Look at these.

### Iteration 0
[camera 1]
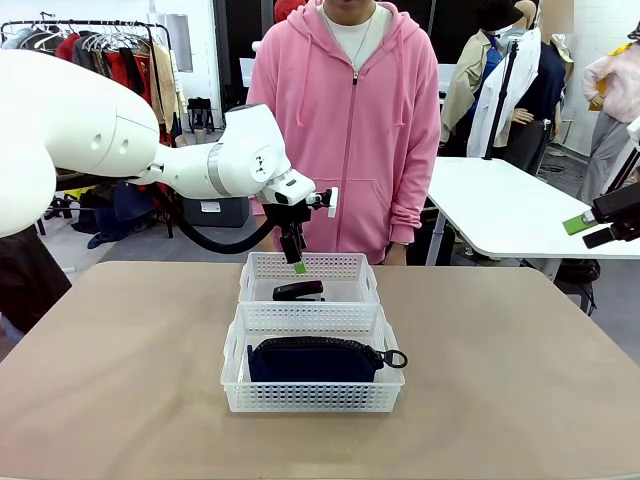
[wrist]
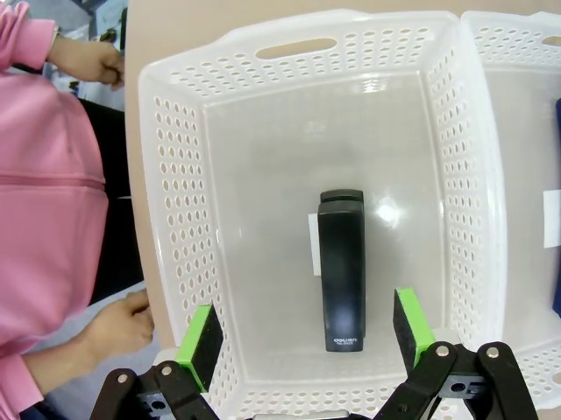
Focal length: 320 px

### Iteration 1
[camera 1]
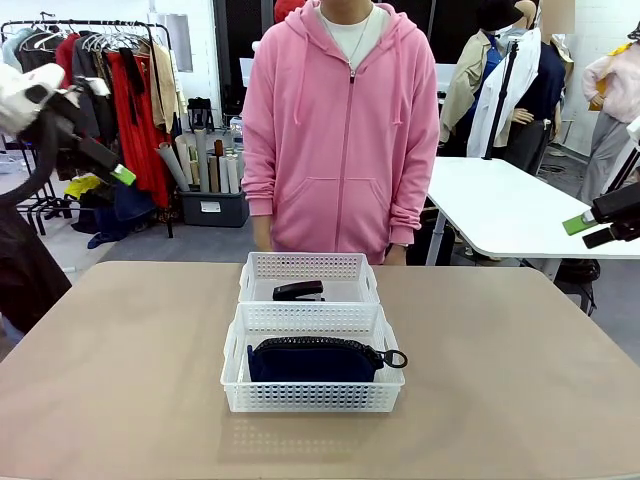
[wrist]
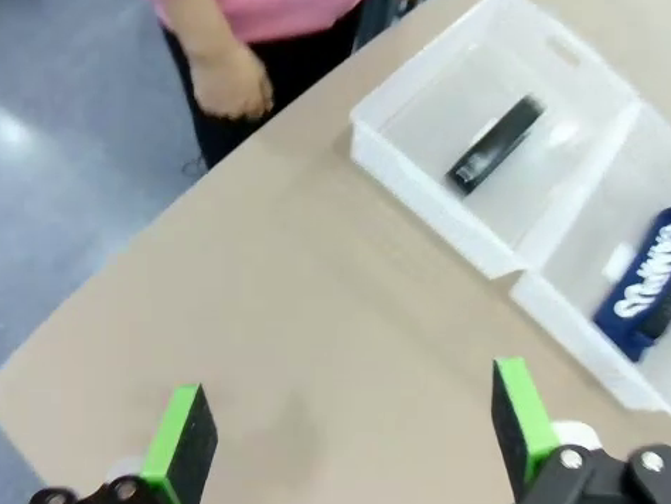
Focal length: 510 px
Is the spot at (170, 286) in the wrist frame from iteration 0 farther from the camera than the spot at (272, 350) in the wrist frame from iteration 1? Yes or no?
no

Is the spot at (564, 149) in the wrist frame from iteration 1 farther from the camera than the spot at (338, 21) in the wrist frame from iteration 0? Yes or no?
yes

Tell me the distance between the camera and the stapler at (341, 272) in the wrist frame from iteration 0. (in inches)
8 inches

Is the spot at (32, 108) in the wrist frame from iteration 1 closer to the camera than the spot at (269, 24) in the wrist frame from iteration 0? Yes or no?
no

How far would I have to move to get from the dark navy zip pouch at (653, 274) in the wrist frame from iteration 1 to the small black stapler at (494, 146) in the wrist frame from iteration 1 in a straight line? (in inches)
9 inches

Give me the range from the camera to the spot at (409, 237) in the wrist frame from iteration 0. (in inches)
9 inches

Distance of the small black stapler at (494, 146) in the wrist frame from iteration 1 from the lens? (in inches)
20 inches

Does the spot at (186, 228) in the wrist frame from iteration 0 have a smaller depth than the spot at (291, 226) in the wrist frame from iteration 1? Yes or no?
yes

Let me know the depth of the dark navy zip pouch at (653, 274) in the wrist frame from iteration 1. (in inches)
19 inches

